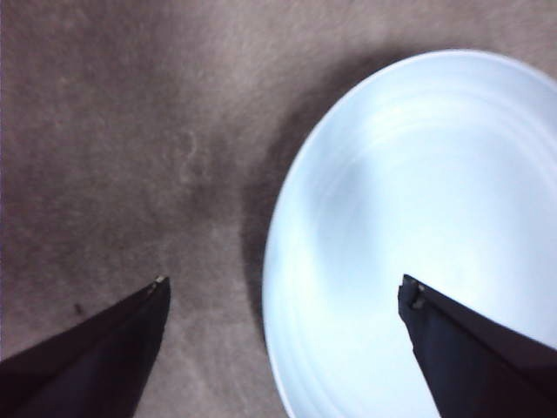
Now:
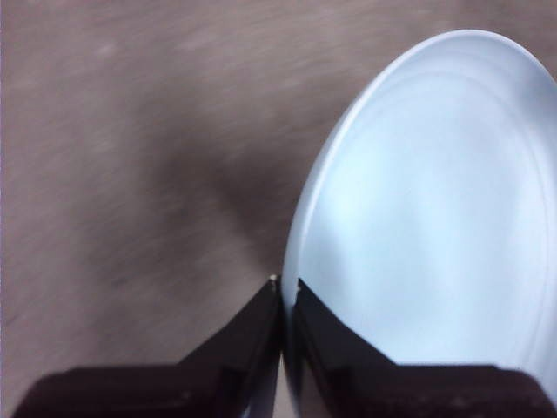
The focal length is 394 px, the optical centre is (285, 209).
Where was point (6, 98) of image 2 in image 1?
out of view
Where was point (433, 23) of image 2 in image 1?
out of view
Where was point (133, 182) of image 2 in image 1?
[112, 112]
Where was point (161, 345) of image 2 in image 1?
out of view
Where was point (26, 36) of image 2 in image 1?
out of view
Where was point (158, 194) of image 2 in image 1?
[161, 147]
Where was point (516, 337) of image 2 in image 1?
out of view
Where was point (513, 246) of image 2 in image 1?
out of view
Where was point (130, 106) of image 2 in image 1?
out of view
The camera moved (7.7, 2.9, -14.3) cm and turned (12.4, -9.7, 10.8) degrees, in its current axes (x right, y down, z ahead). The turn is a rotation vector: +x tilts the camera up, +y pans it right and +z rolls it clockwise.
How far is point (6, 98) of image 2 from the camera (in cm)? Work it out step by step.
Same point in image 1: out of view, so can't triangulate
Depth by eye ≈ 32.5 cm
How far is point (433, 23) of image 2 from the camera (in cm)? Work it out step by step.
Same point in image 1: out of view, so can't triangulate
Depth by eye ≈ 39.0 cm
